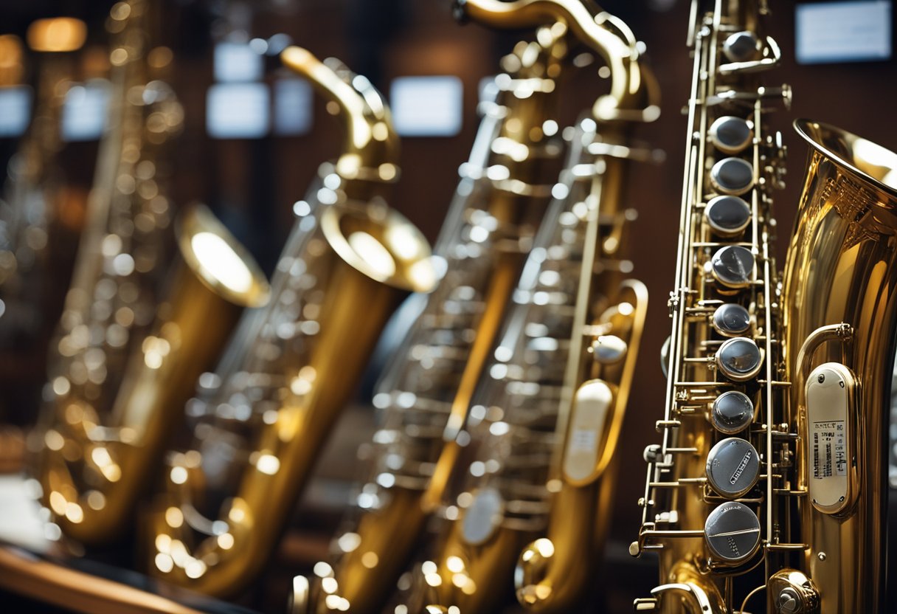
**For this image, determine the depth of the saxophone neck at pixel (x=356, y=116). Tell me briefly.**
Seen from the camera, the saxophone neck at pixel (x=356, y=116) lies at a depth of 1.41m.

